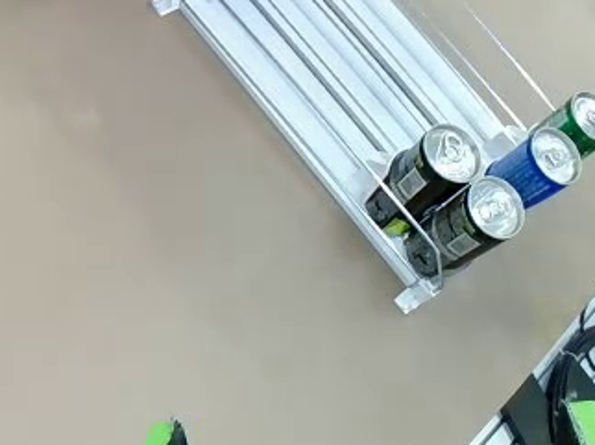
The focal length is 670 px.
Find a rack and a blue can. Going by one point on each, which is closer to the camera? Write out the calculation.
Rack: pixel (342, 50), depth ≈ 65.5 cm
Blue can: pixel (542, 165), depth ≈ 51.6 cm
Depths: 51.6 < 65.5
Closer to the camera: blue can
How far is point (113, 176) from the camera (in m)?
0.536
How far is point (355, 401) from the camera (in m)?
0.546
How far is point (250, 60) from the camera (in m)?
0.612
